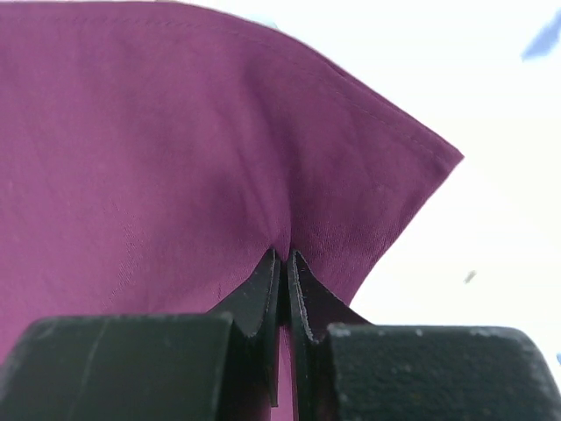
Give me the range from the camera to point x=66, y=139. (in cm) 13.1cm.
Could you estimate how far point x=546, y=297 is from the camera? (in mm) 155mm.
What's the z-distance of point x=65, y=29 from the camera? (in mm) 118mm.
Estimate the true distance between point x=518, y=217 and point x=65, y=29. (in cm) 18.5cm.
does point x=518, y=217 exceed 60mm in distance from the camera Yep.
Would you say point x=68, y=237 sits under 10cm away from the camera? Nope.
